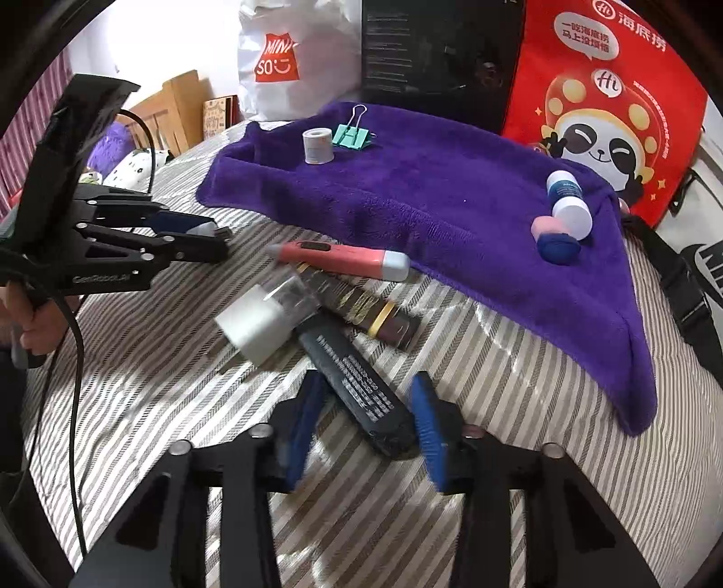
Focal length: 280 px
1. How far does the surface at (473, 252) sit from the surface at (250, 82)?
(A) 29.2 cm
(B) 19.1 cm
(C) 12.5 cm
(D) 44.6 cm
D
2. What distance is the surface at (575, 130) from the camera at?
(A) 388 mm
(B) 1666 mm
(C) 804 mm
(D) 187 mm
D
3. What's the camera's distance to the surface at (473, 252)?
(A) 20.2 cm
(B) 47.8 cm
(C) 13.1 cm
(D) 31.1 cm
C
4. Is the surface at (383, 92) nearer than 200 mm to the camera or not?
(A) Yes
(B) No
B
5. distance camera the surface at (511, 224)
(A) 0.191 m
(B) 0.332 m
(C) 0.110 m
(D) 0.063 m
A
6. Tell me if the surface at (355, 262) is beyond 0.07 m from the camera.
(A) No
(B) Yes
B
